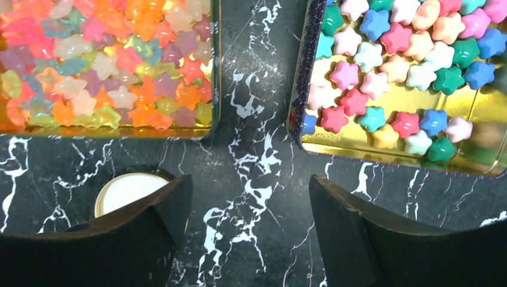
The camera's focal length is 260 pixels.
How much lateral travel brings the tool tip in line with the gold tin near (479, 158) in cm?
right: 20.1 cm

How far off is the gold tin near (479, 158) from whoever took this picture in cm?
22.5 cm

